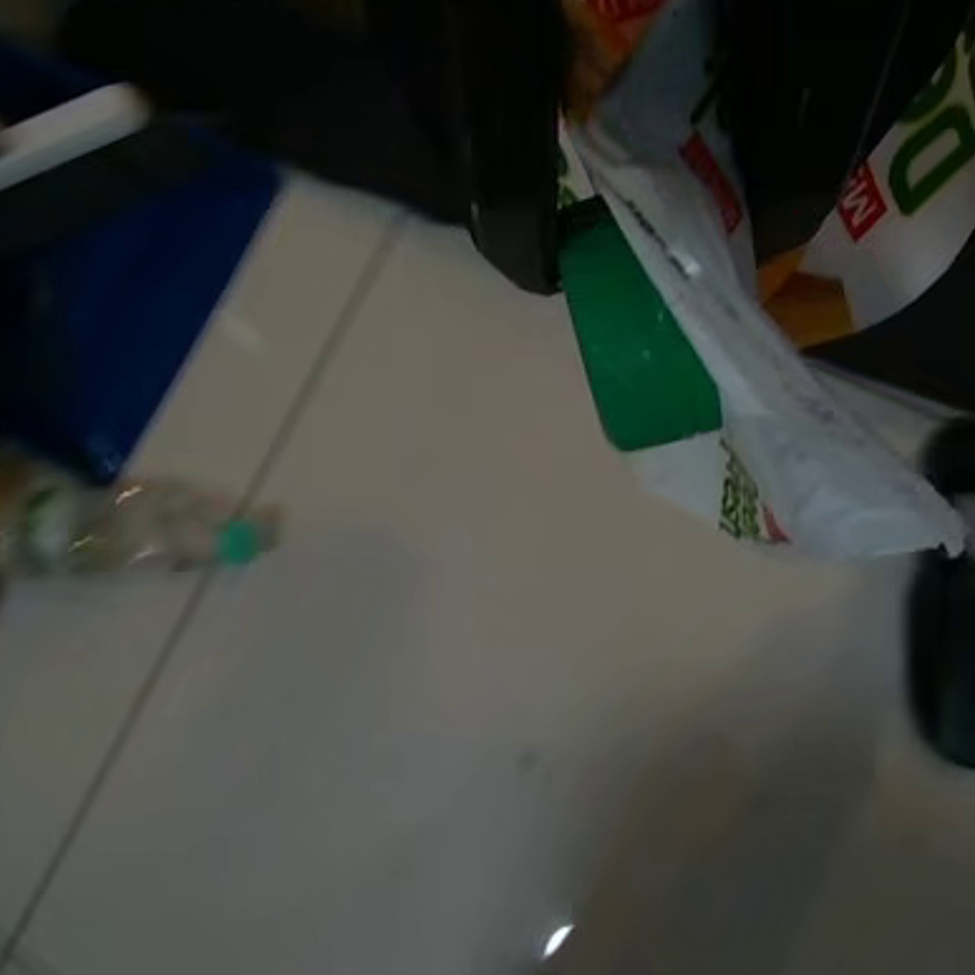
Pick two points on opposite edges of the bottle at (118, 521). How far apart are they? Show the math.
Actual size ~ 6.0 cm
Edge pixels: (118, 484), (118, 573)
Apparent size = 573 - 484 = 89 px
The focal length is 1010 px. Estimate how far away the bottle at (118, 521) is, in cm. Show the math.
Distance = focal length * actual size / apparent size = 1010 * 6.0 / 89 = 68.1 cm
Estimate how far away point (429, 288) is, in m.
0.70
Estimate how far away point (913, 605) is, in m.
0.58
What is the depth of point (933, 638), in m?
0.57
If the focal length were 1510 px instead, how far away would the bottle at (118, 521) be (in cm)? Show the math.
Distance = focal length * actual size / apparent size = 1510 * 6.0 / 89 = 101.8 cm
